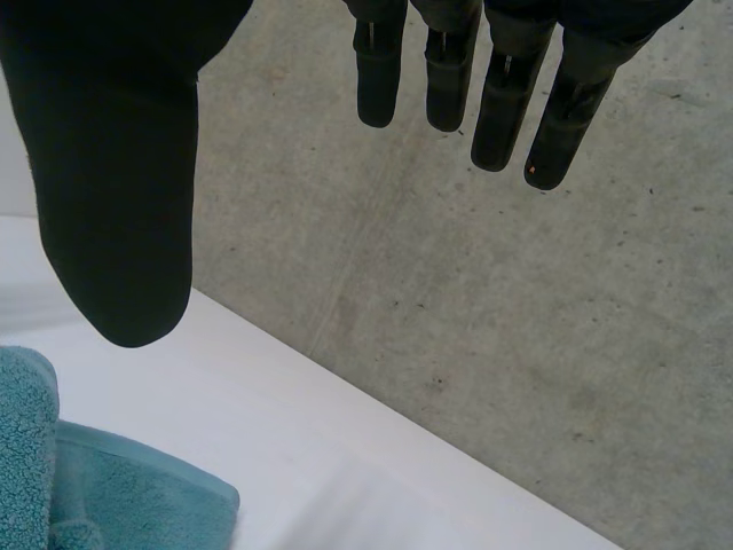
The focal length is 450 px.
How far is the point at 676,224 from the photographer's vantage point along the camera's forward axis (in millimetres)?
577

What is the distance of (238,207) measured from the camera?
79.7 cm

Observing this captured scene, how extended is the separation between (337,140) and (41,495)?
24.45 inches

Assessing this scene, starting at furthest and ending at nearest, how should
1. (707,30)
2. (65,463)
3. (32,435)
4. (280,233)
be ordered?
1. (280,233)
2. (707,30)
3. (65,463)
4. (32,435)

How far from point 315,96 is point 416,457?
574 millimetres

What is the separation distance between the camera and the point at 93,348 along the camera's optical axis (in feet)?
1.776

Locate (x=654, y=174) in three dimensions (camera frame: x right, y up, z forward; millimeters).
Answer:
(381, 126, 583)

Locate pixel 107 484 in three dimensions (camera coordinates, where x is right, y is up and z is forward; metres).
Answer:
(-0.185, -0.154, 0.324)

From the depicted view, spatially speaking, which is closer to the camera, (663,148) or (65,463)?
(65,463)

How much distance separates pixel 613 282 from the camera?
0.604 m

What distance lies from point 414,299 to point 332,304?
0.448 ft

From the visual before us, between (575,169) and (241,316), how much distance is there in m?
0.582

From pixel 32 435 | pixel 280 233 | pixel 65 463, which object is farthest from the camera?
pixel 280 233

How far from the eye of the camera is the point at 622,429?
607 mm

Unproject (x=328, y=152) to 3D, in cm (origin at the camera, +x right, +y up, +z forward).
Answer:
(-5.6, 19.2, 73.5)

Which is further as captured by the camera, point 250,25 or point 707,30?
point 250,25

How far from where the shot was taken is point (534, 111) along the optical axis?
0.623 meters

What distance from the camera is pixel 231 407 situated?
0.545 meters

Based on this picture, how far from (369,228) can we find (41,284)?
0.475 metres

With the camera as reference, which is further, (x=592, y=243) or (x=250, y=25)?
(x=250, y=25)

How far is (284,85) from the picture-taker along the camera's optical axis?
75.6cm

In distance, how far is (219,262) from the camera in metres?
0.815

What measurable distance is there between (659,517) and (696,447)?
108 millimetres
